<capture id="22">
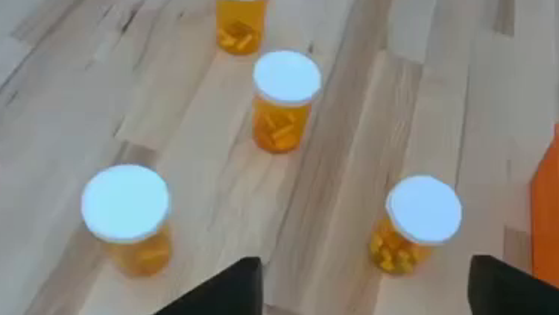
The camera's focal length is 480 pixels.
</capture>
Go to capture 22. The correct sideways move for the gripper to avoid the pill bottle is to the left.
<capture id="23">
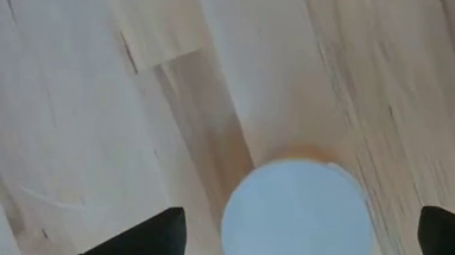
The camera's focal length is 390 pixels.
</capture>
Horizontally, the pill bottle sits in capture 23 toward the right.
